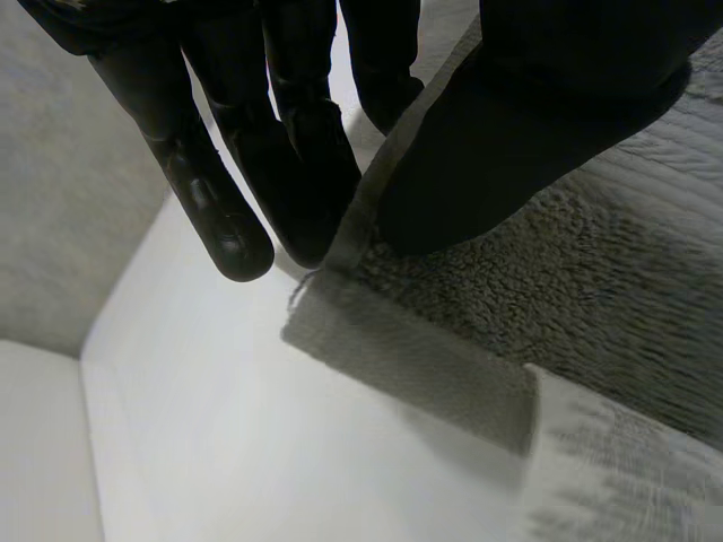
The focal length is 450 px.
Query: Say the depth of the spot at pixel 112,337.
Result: It's 56.9 centimeters away.
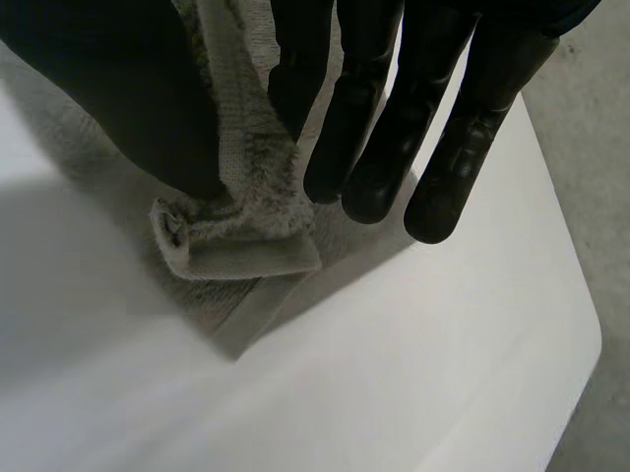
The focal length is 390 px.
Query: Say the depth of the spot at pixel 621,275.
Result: It's 57.5 centimeters away.
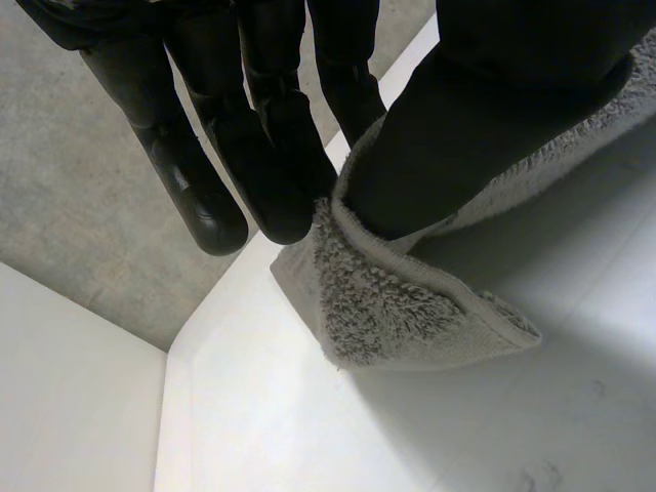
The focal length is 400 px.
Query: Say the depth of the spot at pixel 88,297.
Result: It's 61.5 centimeters away.
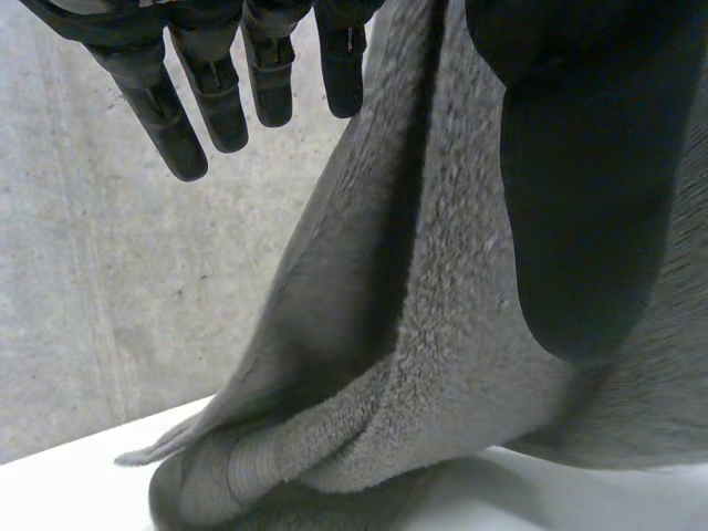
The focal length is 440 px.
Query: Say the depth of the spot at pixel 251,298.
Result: It's 66.3 centimeters away.
